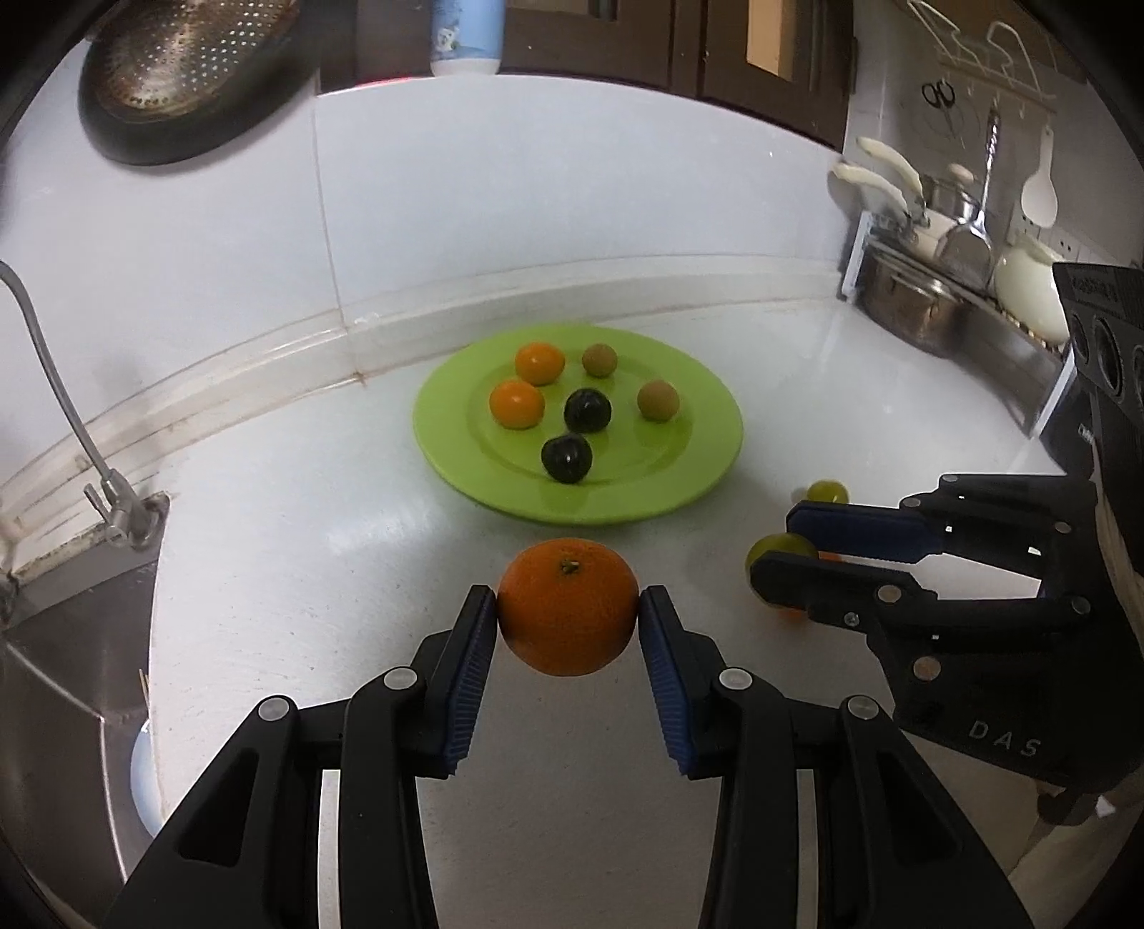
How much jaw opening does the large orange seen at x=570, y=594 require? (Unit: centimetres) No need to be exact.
4 centimetres
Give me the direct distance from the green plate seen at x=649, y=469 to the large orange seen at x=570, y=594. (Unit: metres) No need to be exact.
0.16 metres
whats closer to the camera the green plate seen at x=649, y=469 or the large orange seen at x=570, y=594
the large orange
